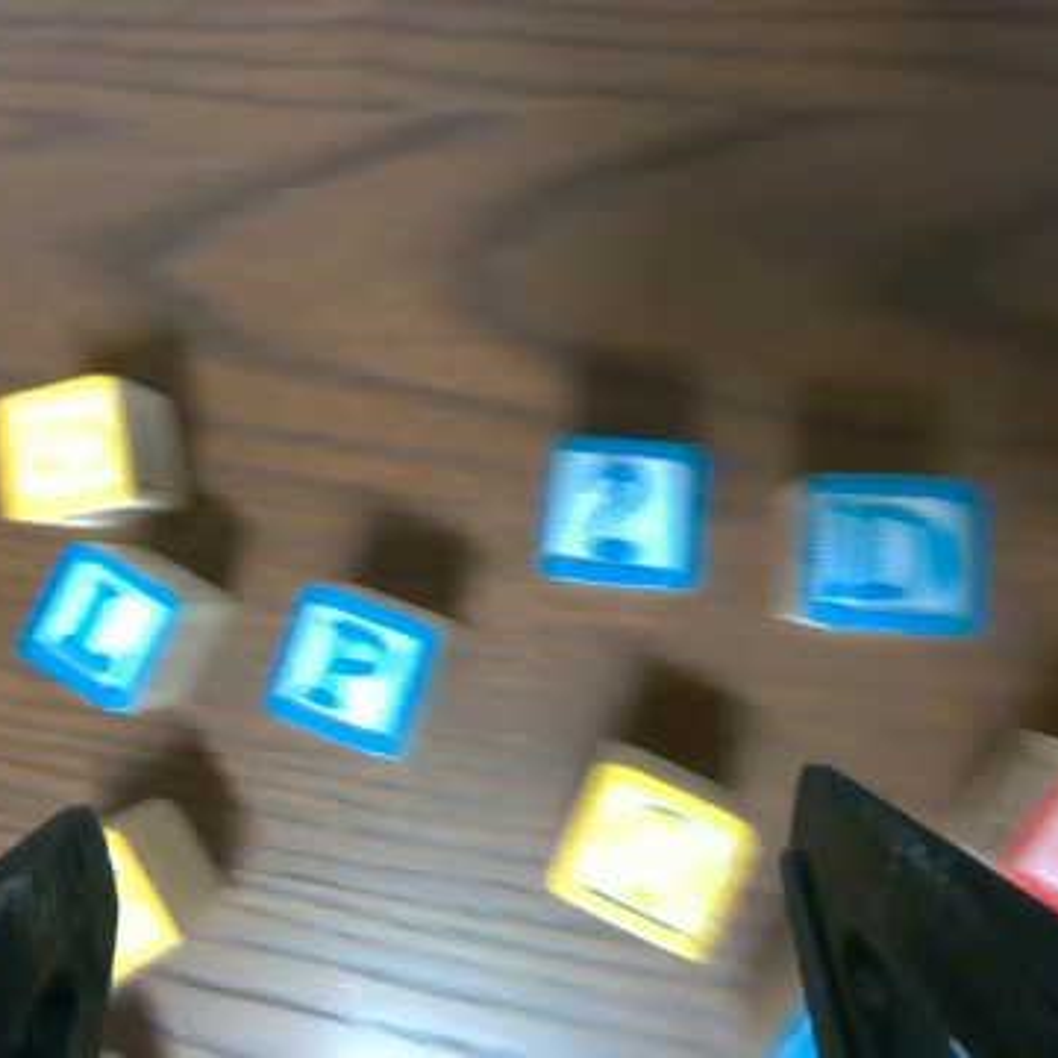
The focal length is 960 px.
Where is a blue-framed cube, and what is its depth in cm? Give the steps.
Pixel: (630, 486)
Edge pixels: (543, 506), (707, 519)
Apparent span = sqrt((707 - 543)^2 + (519 - 506)^2) = 165 px
Real span ≈ 3.3 cm
Depth = focal length * real span / apparent span = 960 * 3.3 / 165 = 19.2 cm
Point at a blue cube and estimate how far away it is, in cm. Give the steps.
Pixel: (891, 577)
Edge pixels: (801, 549), (988, 559)
Apparent span = sqrt((988 - 801)^2 + (559 - 549)^2) = 187 px
Real span ≈ 3.4 cm
Depth = focal length * real span / apparent span = 960 * 3.4 / 187 = 17.5 cm
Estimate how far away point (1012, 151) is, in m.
0.21
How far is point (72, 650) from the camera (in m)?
0.22
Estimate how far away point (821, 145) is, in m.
0.22
